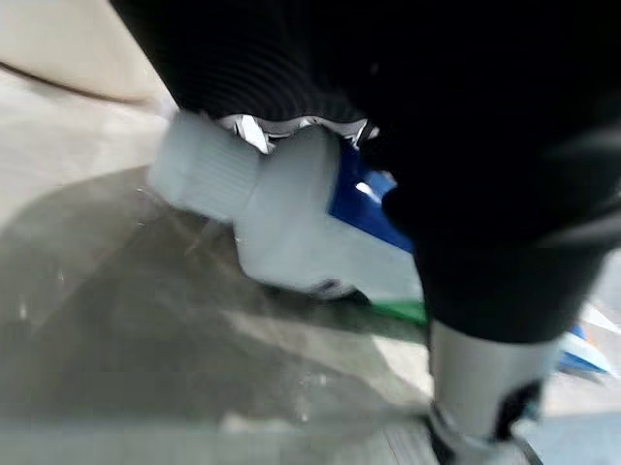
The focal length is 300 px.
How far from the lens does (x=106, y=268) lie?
0.405ft

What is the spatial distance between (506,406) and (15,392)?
13.2 centimetres

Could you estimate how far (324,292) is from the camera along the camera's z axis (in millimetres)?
110

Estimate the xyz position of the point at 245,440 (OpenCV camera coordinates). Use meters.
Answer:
(-0.024, 0.065, 0.105)

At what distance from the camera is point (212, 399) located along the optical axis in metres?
0.108

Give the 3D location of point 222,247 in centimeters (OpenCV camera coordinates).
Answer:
(-4.0, -0.1, 12.9)

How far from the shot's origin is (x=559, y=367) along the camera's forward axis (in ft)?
0.636

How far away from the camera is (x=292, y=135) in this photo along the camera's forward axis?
90mm

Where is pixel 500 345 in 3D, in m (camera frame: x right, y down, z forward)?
(0.040, 0.021, 0.066)

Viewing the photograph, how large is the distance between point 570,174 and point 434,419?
0.079 meters

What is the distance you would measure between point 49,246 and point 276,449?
0.115 meters

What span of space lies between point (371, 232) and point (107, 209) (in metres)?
0.124

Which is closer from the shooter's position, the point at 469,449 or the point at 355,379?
the point at 469,449

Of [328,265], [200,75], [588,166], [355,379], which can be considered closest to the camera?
[588,166]

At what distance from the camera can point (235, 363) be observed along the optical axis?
0.396 ft

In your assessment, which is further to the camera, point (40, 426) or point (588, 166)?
point (40, 426)

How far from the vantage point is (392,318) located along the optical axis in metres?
0.138

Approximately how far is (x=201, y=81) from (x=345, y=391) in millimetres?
124

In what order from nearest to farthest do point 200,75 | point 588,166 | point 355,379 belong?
point 588,166, point 200,75, point 355,379

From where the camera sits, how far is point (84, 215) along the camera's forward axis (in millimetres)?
135

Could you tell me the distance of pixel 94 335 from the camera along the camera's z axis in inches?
4.10

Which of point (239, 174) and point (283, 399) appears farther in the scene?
point (283, 399)

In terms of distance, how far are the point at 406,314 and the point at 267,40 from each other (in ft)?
0.366
